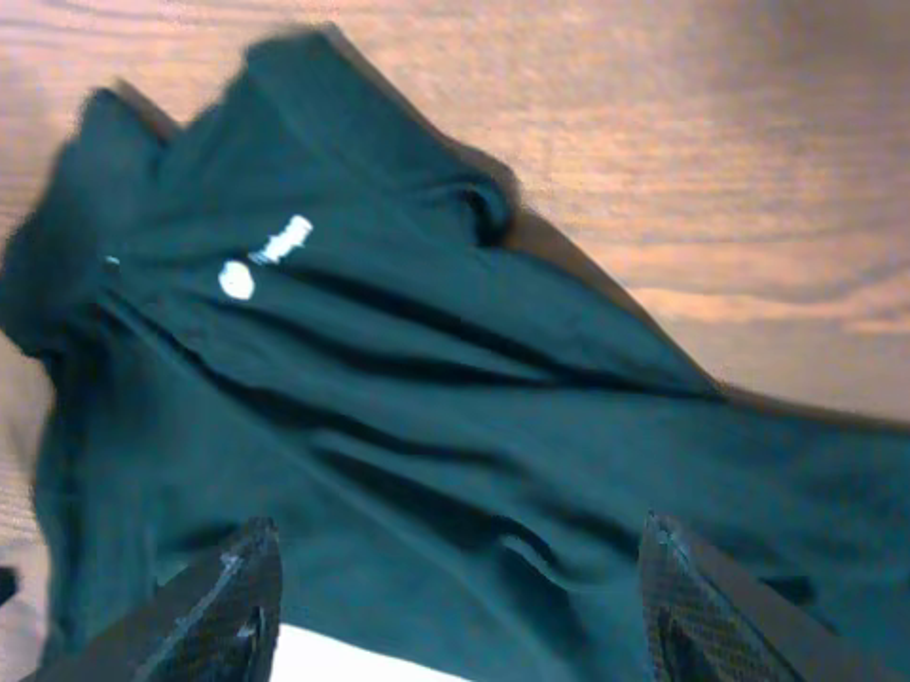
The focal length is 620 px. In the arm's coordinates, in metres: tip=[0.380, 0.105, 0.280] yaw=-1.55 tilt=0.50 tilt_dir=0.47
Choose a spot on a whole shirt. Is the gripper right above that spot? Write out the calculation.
Whole shirt: at (421, 417)
Spot straight below the gripper: (567, 402)
Gap right in the image ~ -0.093 m
Gap up in the image ~ -0.012 m
Image right, in the arm's axes = (cos(yaw), sin(yaw)) = (cos(-1.55), sin(-1.55)) = (0.021, -1.000)
Image up, in the arm's axes = (-sin(yaw), cos(yaw)) = (1.000, 0.021)
Move = gap right * image right + gap up * image up = -0.093 * (0.021, -1.000) + (-0.012) * (1.000, 0.021) = (-0.014, 0.093) m
New position = tip + move = (0.380, 0.105) + (-0.014, 0.093) = (0.366, 0.198) m
Distance to move = sqrt((-0.014)**2 + 0.093**2) = 0.094 m
Lined up (within 0.02 m)? 0.094 >= 0.02, so no
